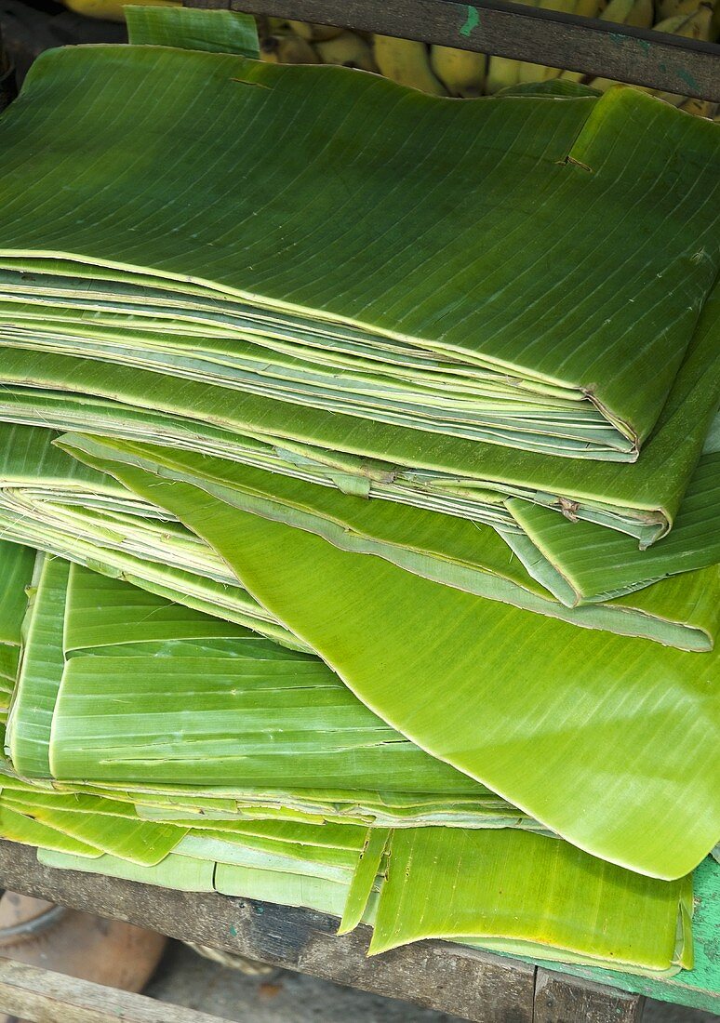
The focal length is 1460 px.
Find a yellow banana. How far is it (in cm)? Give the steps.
Pixel: (406, 63)
Endpoints: (372, 38), (446, 94)
Apparent size = √((446 - 372)² + (94 - 38)²) = 93 px
Physical size ≈ 9.0 cm
Depth = focal length · physical size / apparent size = 1460 · 9.0 / 93 = 141.3 cm
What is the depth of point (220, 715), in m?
0.99
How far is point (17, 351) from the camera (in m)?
0.98
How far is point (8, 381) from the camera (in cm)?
96.2
